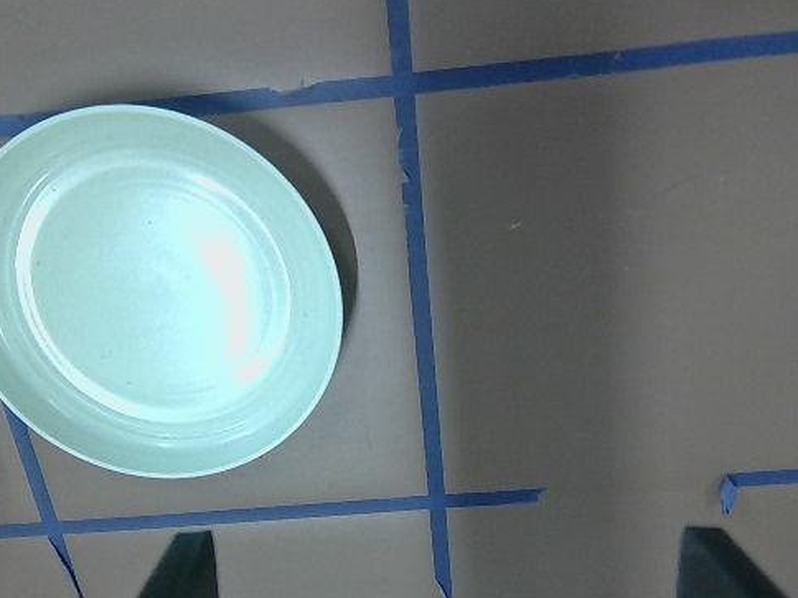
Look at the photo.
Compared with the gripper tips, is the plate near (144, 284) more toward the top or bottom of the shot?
The plate near (144, 284) is closer to the top edge than the gripper tips.

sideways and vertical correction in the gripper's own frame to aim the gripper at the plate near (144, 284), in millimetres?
To center the plate near (144, 284) on the tool axis, the gripper moves 145 mm left and 27 mm up.

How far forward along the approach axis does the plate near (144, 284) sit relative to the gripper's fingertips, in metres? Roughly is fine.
The fingertips would draw level with the plate near (144, 284) after a forward move of 0.25 m.

